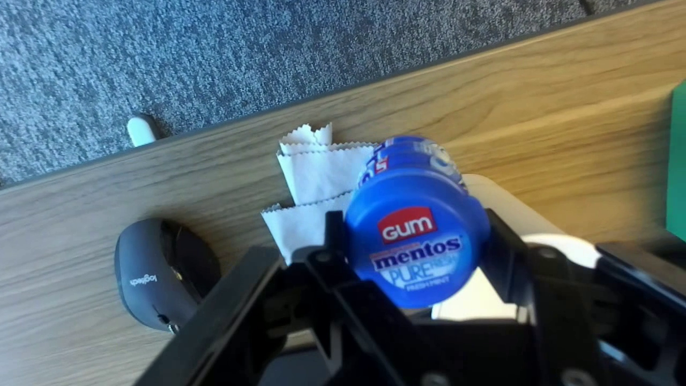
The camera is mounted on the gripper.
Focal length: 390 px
<question>At which pixel can you see a folded white cloth, and how far away, in mm?</question>
<answer>324,176, 263 millimetres</answer>
<question>Give the depth of the spot at 207,367 relative to the camera.</question>
<answer>roughly 80 millimetres</answer>
